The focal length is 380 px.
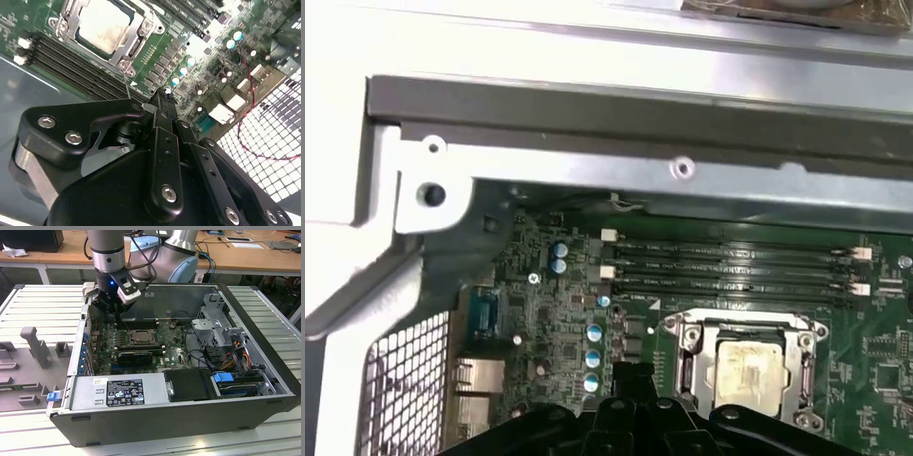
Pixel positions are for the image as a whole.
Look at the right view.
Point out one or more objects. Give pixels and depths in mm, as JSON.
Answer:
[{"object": "cpu cover", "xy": [685, 357], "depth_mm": 221}]

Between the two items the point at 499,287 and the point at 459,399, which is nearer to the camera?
the point at 459,399

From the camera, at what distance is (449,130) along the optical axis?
0.07 metres

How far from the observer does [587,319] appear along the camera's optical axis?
222 mm

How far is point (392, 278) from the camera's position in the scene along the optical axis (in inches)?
3.47

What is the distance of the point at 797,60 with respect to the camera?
0.26m

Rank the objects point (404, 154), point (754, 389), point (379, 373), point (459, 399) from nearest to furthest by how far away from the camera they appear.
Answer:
point (404, 154), point (379, 373), point (459, 399), point (754, 389)

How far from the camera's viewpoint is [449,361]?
0.18 meters

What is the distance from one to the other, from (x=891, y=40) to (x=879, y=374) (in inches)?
8.93

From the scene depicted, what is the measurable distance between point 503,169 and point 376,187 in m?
0.03

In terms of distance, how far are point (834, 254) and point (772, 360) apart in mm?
74

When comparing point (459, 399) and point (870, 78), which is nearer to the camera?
point (459, 399)

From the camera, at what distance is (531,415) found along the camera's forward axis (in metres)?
0.11

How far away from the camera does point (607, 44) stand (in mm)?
253

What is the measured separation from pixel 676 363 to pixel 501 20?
9.71 inches

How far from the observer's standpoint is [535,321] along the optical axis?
0.723ft

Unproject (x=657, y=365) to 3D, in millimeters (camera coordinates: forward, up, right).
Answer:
(223, -79, 30)

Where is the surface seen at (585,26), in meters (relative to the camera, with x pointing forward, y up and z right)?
(0.253, 0.139, -0.015)
